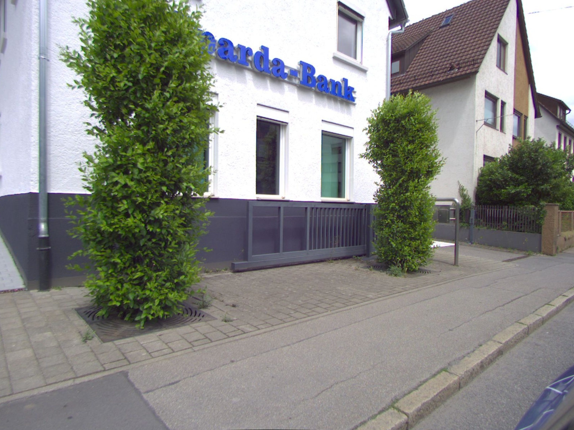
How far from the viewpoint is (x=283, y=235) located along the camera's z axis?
759 centimetres

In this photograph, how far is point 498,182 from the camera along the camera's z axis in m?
14.7

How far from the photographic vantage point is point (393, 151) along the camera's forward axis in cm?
794

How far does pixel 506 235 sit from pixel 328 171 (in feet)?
28.8

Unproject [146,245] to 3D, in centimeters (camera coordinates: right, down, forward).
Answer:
(-153, 32, 381)

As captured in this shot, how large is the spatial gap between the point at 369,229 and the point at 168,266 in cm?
550

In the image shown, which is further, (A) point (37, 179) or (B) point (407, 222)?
(B) point (407, 222)

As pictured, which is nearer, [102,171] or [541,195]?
[102,171]

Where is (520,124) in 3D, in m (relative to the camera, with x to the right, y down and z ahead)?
(13.00, -4.86, 20.37)

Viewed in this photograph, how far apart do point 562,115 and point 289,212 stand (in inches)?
1186

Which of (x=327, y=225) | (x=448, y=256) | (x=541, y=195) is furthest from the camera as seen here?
(x=541, y=195)

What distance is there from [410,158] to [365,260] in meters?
2.62

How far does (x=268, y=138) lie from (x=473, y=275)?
6.54 metres

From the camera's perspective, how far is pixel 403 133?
25.8 ft

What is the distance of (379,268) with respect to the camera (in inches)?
310

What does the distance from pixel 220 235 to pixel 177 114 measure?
11.0 feet

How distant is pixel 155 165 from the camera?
150 inches

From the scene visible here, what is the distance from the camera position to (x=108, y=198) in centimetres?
365

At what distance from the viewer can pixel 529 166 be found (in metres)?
13.9

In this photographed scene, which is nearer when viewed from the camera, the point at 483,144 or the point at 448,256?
the point at 448,256

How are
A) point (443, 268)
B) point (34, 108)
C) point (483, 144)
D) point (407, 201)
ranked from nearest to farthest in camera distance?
1. point (34, 108)
2. point (407, 201)
3. point (443, 268)
4. point (483, 144)

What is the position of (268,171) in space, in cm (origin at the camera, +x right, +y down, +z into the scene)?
(-57, -128, 1075)

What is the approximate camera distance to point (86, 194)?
12.7 ft
